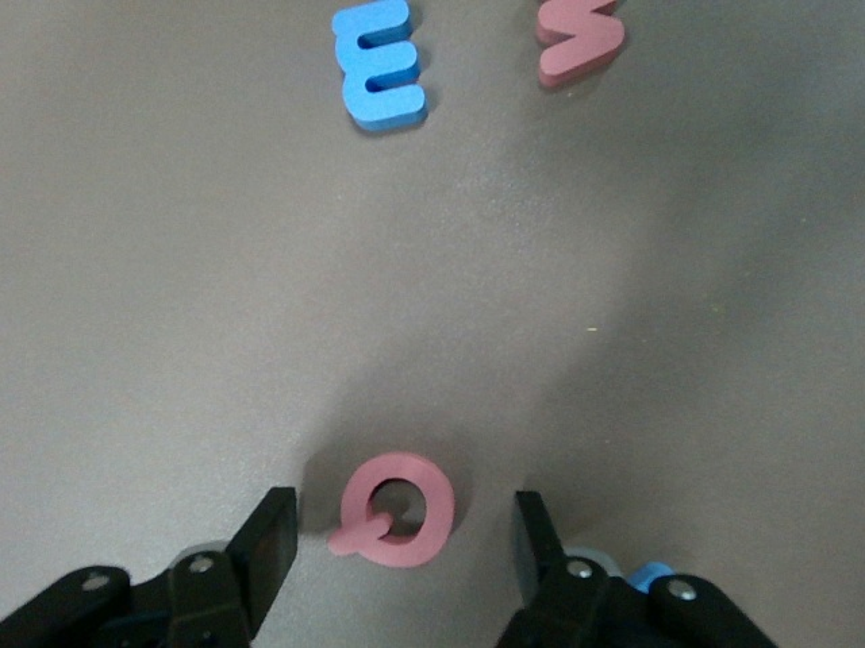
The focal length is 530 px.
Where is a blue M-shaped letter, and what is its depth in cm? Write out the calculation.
Position in the image: (376, 57)
Opposite edges: (344, 71), (417, 58)
Apparent span = √((417 - 344)² + (71 - 58)²) = 74 px
Physical span ≈ 2.2 cm
Distance from the camera = focal length × physical span / apparent span = 530 × 2.2 / 74 = 15.8 cm
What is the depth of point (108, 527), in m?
0.17
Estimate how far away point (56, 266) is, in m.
0.17
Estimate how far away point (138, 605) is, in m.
0.11
